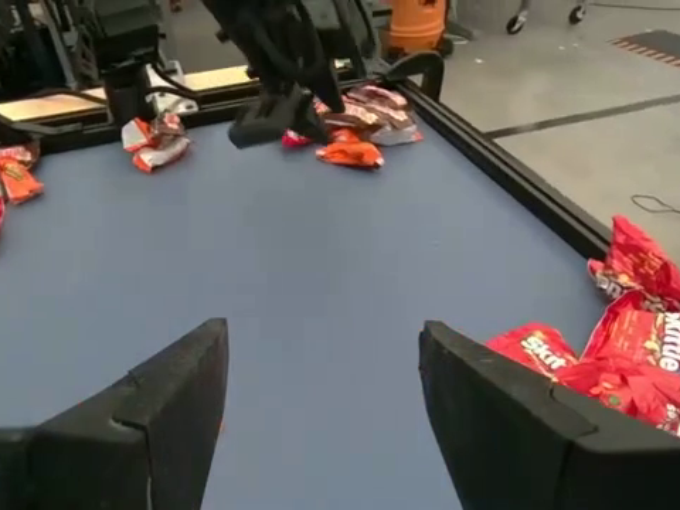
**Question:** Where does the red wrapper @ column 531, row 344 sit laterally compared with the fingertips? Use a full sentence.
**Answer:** Laterally, the red wrapper @ column 531, row 344 lies away from the gripper tips by 0.170 m to the right.

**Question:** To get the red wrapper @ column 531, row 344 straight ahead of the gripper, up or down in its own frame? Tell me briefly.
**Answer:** It's down.

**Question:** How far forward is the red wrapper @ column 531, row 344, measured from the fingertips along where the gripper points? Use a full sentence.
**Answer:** The forward distance from the fingertips along the approach axis to the red wrapper @ column 531, row 344 is 0.193 m.

